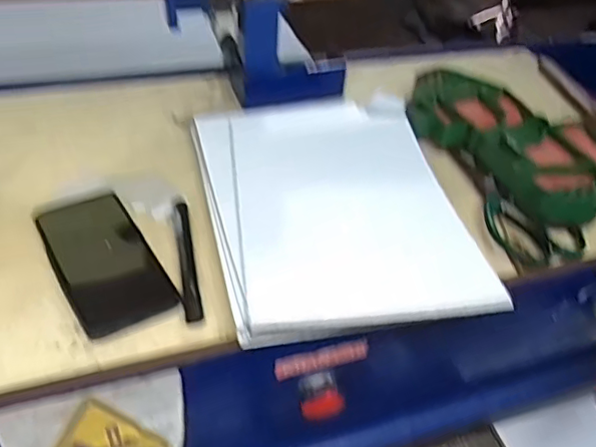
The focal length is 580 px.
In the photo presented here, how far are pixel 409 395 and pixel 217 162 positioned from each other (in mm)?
308

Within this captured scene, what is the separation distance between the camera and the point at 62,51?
1.569 metres

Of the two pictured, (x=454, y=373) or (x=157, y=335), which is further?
(x=454, y=373)

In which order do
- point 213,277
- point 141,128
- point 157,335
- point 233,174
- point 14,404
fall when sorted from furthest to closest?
1. point 141,128
2. point 233,174
3. point 213,277
4. point 157,335
5. point 14,404

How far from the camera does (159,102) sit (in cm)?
69.1

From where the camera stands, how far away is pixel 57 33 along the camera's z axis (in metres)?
1.636

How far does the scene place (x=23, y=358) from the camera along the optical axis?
0.430 meters

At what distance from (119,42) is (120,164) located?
1.080 meters

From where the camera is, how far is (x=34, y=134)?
62.5 centimetres

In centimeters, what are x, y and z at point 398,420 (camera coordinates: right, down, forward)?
(10.5, 20.5, 59.9)

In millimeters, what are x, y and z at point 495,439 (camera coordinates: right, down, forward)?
(241, 264, 699)

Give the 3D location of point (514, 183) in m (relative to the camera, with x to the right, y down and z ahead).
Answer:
(0.221, -0.040, 0.582)

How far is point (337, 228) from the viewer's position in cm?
51.4

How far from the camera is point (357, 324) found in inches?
17.05

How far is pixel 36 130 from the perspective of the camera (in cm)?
63.0

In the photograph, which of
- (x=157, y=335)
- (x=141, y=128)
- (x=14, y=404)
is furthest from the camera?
(x=141, y=128)

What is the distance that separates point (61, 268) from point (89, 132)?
206 millimetres

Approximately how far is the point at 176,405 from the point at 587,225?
0.415m

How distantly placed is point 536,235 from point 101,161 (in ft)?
1.452

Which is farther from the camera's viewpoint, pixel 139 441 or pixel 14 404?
pixel 139 441

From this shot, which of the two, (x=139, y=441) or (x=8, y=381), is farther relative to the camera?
(x=139, y=441)

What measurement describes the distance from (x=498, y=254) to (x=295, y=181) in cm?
20.4

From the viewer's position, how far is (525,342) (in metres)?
0.590
